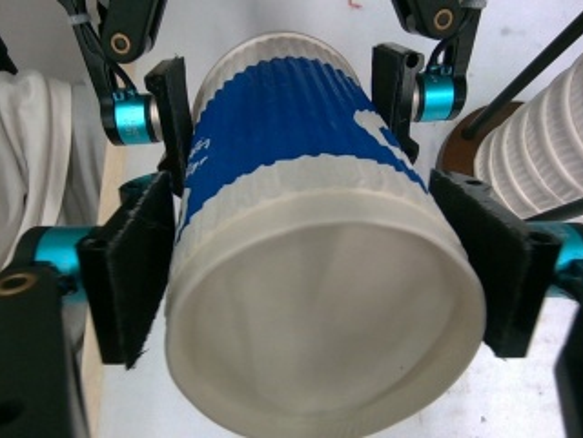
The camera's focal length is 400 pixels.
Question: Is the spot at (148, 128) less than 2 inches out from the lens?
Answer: No.

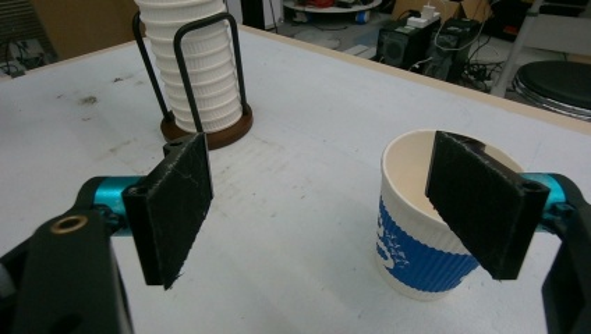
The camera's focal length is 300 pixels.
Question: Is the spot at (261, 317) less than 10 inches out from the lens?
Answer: Yes.

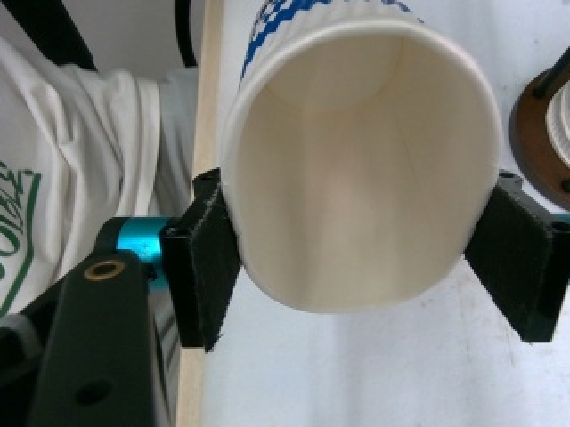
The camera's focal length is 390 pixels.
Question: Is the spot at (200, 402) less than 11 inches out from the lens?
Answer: Yes.

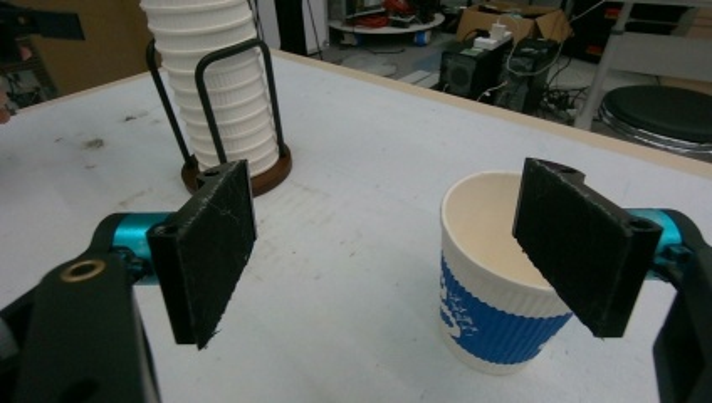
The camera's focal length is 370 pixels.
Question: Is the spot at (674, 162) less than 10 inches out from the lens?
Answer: No.

